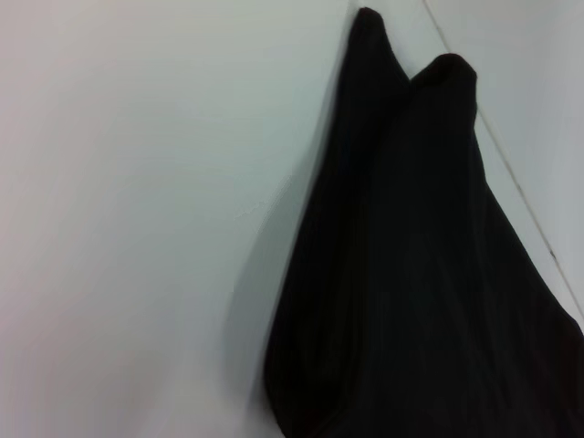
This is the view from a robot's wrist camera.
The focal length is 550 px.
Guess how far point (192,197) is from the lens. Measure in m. 0.169 meters
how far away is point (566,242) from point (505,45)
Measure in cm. 22.8 centimeters
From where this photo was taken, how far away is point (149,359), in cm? 15.1 centimeters
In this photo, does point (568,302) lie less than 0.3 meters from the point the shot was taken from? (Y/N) N
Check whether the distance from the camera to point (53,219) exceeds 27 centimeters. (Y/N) N
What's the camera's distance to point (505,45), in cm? 46.5 centimeters
